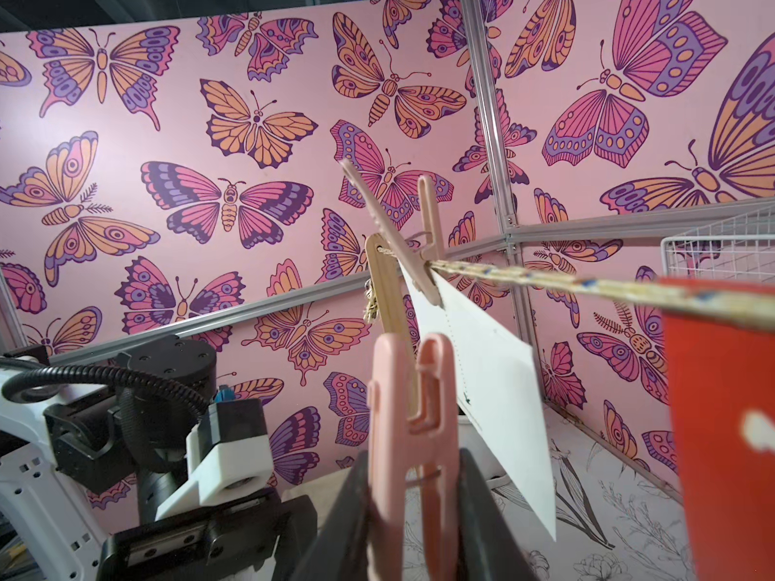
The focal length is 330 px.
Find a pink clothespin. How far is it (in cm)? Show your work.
Pixel: (412, 442)
Endpoints: (370, 457), (458, 457)
Span in the image = 458 − 370 = 88 px
Physical span ≈ 2.2 cm
Distance from the camera = focal length × physical span / span in the image = 330 × 2.2 / 88 = 8.3 cm
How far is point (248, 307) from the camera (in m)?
0.66
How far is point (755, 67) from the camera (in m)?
0.33
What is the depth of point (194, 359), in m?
0.26
